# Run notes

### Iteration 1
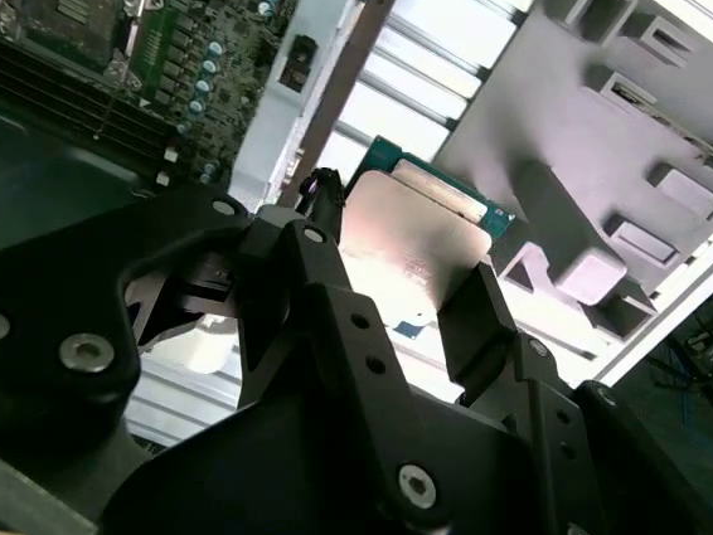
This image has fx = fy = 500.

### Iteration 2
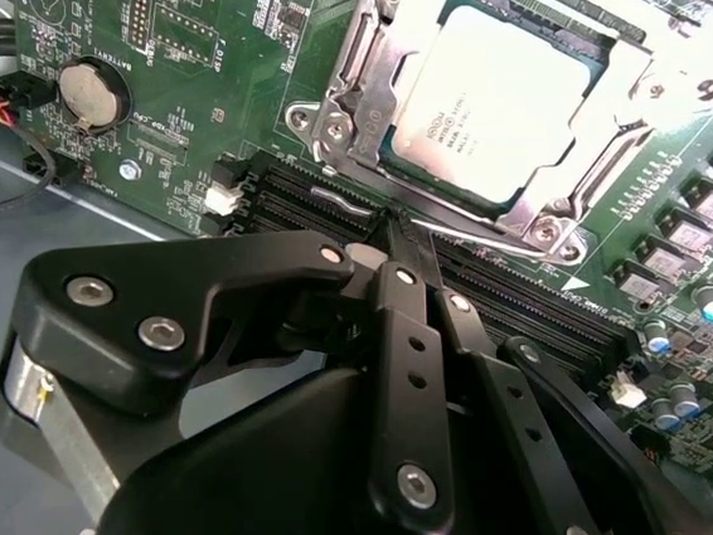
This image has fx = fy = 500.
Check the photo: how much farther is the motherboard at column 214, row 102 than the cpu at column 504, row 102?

1.1 inches

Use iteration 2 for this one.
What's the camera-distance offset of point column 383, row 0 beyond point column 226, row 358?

1.0 inches

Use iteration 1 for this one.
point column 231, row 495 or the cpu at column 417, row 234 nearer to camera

point column 231, row 495

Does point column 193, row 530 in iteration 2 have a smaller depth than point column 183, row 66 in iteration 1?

yes

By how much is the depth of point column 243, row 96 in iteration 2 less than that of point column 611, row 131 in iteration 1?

7.6 inches

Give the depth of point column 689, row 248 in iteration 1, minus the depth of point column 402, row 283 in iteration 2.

10.7 inches

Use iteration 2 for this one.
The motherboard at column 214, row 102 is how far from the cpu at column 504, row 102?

3.5 inches

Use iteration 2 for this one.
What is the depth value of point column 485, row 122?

5.3 inches

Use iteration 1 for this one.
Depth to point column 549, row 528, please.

2.7 inches

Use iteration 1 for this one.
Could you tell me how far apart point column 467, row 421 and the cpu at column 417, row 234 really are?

2.6 inches

